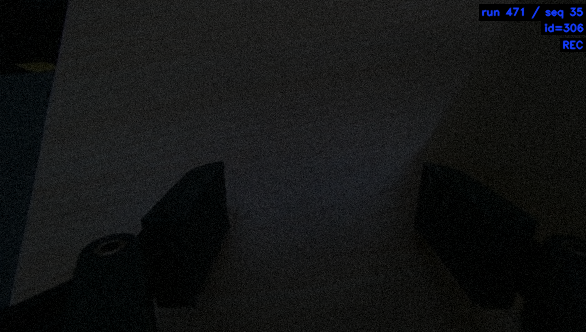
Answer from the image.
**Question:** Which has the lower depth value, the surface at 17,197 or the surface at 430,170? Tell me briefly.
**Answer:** The surface at 430,170 is nearer the lens.

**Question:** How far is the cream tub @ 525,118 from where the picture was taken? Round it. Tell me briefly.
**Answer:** It's about 7 centimetres away.

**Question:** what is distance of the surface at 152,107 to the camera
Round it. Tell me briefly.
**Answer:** 13 centimetres.

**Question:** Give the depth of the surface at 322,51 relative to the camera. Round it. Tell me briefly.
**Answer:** It's about 15 centimetres away.

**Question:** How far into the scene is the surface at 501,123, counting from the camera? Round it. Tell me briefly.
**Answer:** Around 8 centimetres.

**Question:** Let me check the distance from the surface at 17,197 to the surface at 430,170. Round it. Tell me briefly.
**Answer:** Close to 98 centimetres.

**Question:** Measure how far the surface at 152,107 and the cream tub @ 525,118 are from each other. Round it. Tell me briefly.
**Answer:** About 13 centimetres, straight-line.

